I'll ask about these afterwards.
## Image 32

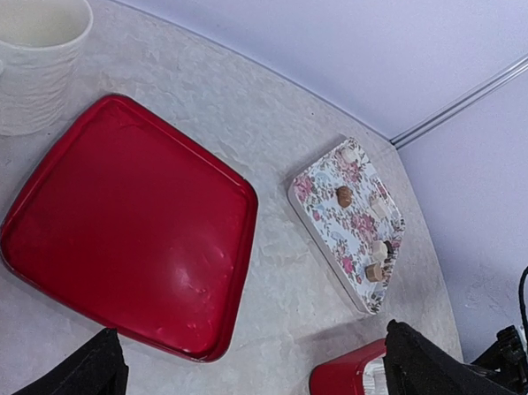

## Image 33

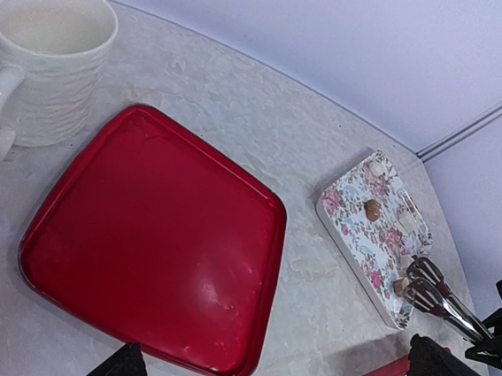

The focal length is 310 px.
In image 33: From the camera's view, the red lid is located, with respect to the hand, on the left.
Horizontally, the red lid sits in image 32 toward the left.
